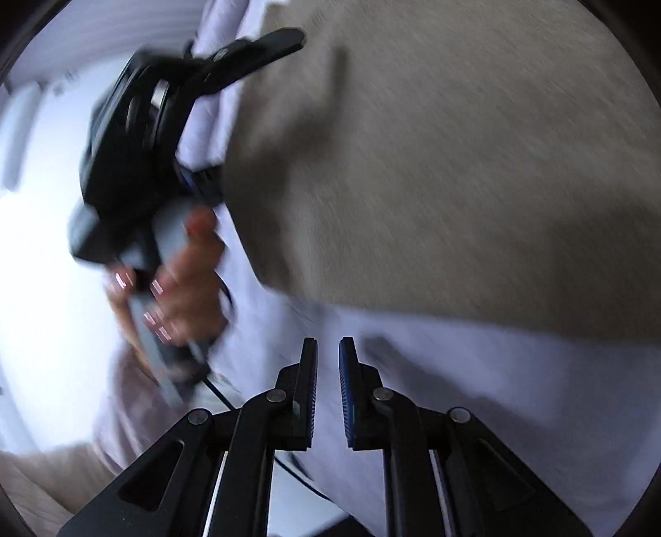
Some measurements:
Prompt: How far is the point at column 447, row 316 from me, looking through this camera?
Response: Roughly 104 millimeters from the viewpoint.

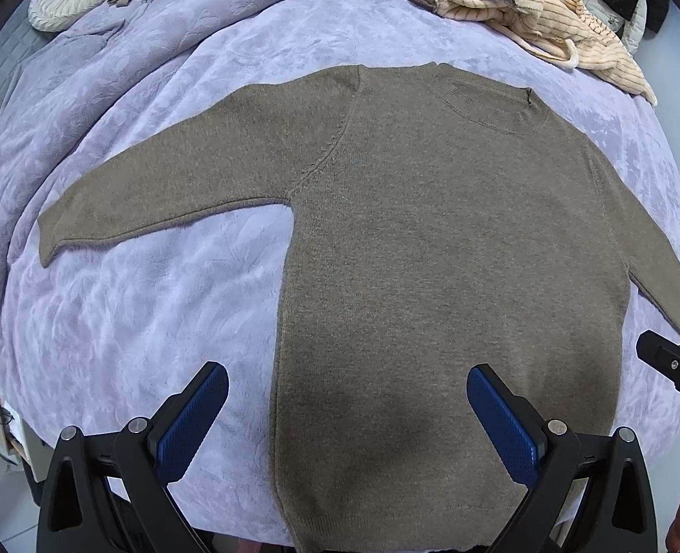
Prompt: How far is the point at column 281, row 397 from me, looking through this camera?
Response: Roughly 215 millimeters from the viewpoint.

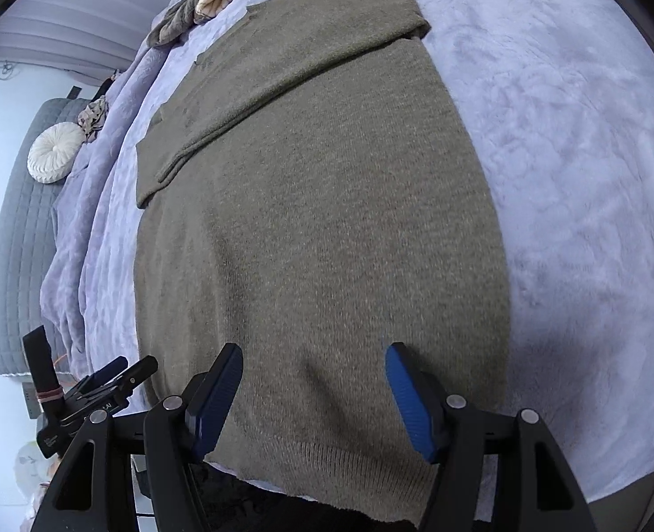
Prompt: How far is the point at column 111, row 107 from me, looking through this camera?
Response: Roughly 473 millimeters from the viewpoint.

